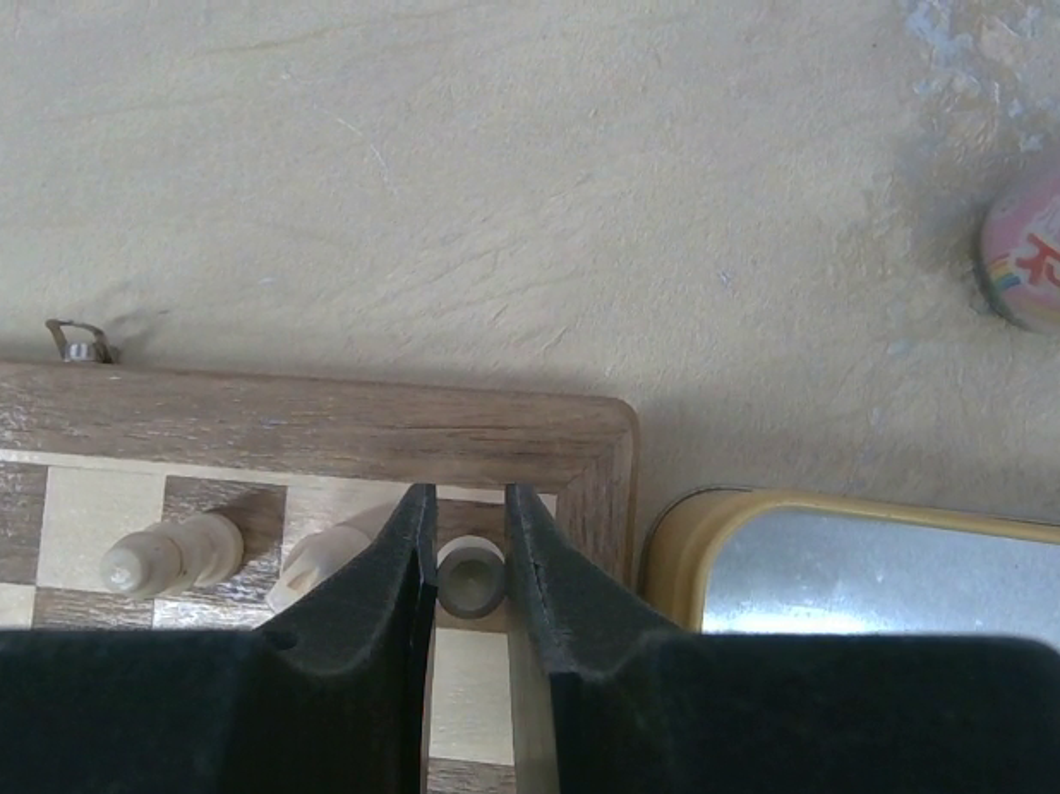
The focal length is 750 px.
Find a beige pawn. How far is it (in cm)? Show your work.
Pixel: (175, 556)
Edges: (164, 524), (179, 590)
Size in the image = sqrt((179 - 164)**2 + (590 - 524)**2) = 68 px
Real size ~ 1.4 cm
Distance from the camera = focal length * real size / size in the image = 750 * 1.4 / 68 = 15.4 cm
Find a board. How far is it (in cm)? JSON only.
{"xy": [30, 458], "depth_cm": 18.4}
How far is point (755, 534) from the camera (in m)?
0.191
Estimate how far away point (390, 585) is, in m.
0.092
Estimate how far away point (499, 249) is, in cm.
20.5
